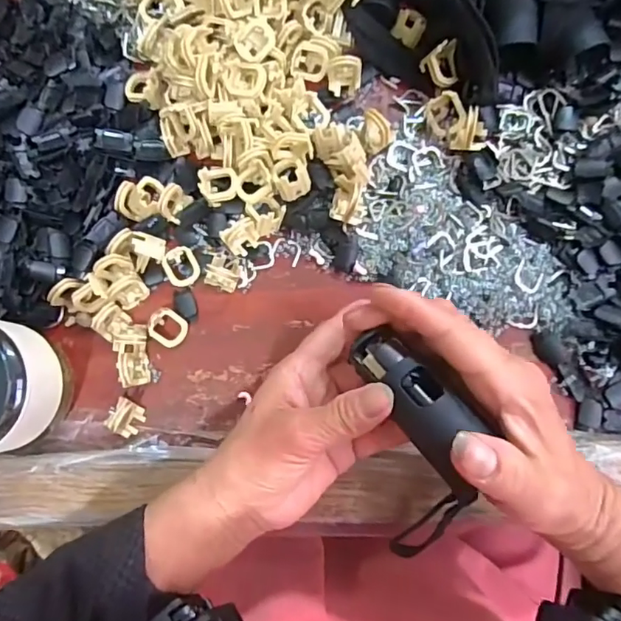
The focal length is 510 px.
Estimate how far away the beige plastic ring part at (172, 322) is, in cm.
33.4
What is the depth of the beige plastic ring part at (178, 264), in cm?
33.2
